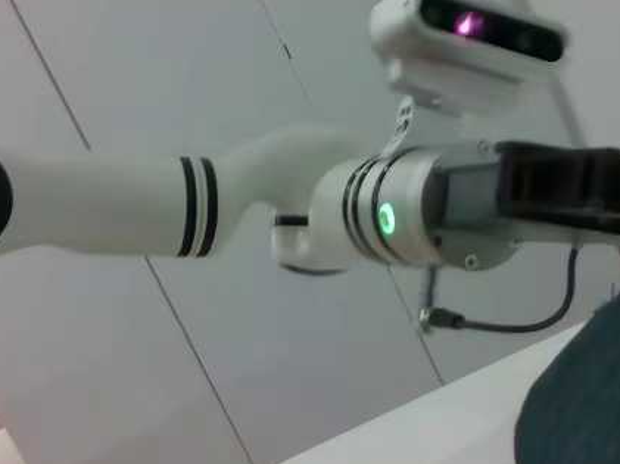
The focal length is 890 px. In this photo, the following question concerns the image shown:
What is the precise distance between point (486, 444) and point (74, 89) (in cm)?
94.5

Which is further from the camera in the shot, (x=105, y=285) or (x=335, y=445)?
(x=105, y=285)

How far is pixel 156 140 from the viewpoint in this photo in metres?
1.369

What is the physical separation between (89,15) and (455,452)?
3.131ft

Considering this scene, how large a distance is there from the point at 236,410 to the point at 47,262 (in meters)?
0.378

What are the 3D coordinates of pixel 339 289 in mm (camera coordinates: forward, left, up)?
(1396, -46, -90)

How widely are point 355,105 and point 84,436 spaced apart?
69.9cm

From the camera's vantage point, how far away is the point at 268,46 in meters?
1.337

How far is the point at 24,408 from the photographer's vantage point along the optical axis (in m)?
1.489

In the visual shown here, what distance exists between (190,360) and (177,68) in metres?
0.461

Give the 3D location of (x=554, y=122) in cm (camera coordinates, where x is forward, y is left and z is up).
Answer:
(132.5, -36.8, 16.4)

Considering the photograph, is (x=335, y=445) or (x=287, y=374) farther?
(x=287, y=374)

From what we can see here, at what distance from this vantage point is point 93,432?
4.873 feet

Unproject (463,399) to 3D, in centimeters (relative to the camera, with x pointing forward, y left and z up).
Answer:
(73.4, -12.7, -13.9)

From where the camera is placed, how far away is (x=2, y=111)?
1381 mm

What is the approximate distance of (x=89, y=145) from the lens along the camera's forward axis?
4.538ft

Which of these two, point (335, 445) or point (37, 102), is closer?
point (335, 445)

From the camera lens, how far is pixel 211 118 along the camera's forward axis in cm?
135.7

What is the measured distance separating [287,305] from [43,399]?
43.2cm

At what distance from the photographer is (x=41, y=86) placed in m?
1.370

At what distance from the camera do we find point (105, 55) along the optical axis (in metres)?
1.355
